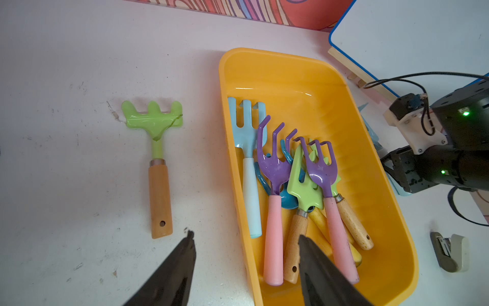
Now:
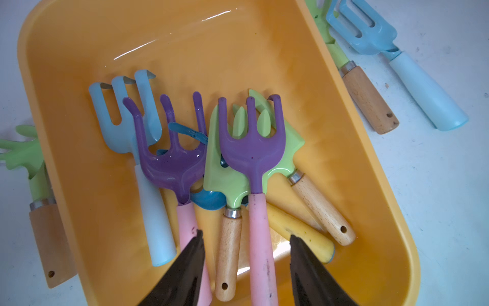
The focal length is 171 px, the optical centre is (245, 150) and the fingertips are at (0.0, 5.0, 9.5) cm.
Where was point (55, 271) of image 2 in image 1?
[165, 222]
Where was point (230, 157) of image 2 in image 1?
[311, 172]
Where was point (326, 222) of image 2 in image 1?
[357, 232]
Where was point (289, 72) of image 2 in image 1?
[333, 136]
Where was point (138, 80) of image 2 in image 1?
[260, 107]
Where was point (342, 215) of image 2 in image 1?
[363, 231]
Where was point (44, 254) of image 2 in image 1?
[159, 205]
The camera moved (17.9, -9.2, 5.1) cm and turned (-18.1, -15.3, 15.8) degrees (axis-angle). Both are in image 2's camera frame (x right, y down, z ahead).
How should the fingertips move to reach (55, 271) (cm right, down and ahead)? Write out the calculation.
In image 1: (165, 222)
Lens distortion: small
With the camera's turn undone = (165, 222) rotated by (18.1, 15.3, -15.8) degrees = (232, 172)
Shift in x = 232 - 55 = 177 px
Pixels from centre = 232 - 245 = -13 px
Depth = (focal length · move right - pixels from centre · move ahead) / shift = (171 · 17.9 - (-13) · 5.1) / 177 = (3060.9 - (-66.3)) / 177 = 3127.2 / 177 = 17.7 cm
Right of the camera ≈ -19.7 cm
Down from the camera ≈ 11.8 cm
Offset = (right, down, depth) - fingertips = (-19.7, 11.8, 17.7) - (0.0, 5.0, 9.5) = (-19.7, 6.8, 8.2) cm
Would closing now pinch that exact spot? no
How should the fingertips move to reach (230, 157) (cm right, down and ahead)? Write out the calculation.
In image 1: (311, 172)
Lens distortion: small
With the camera's turn undone = (311, 172) rotated by (18.1, 15.3, -15.8) degrees = (370, 87)
Shift in x = 370 - 230 = 140 px
Pixels from centre = 370 - 245 = 125 px
Depth = (focal length · move right - pixels from centre · move ahead) / shift = (171 · 17.9 - 125 · 5.1) / 140 = (3060.9 - 637.5) / 140 = 2423.4 / 140 = 17.3 cm
Right of the camera = (x - centre x) · depth / focal length = (230 - 245) · 17.3 / 171 = -1.5 cm
Down from the camera = (y - centre y) · depth / focal length = (157 - 150) · 17.3 / 171 = 0.7 cm
Offset = (right, down, depth) - fingertips = (-1.5, 0.7, 17.3) - (0.0, 5.0, 9.5) = (-1.5, -4.3, 7.8) cm
Would closing now pinch that exact spot? no
